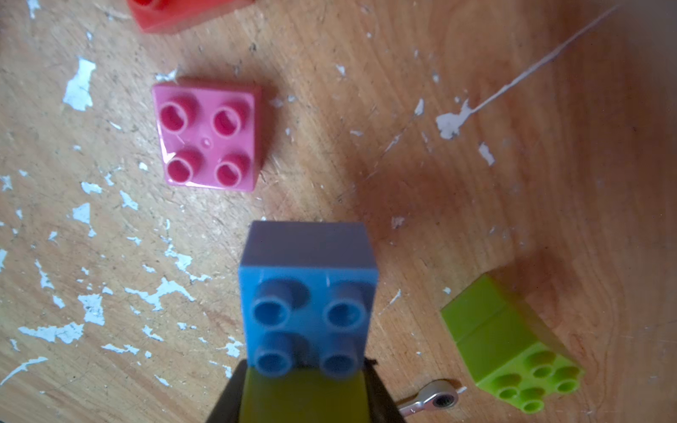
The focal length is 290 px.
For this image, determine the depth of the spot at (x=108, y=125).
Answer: 0.102 meters
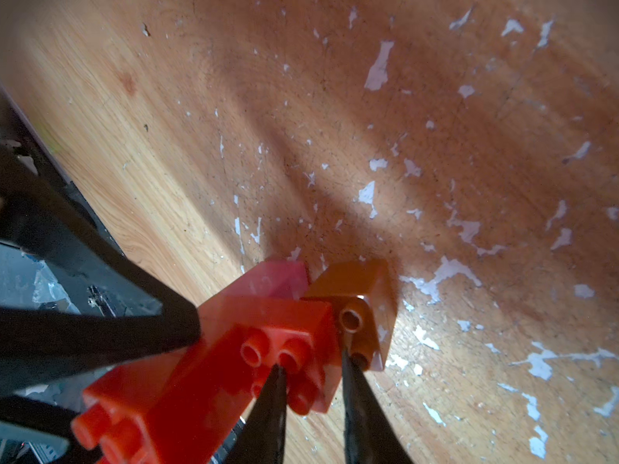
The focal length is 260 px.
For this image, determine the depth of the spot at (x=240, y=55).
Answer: 0.134 meters
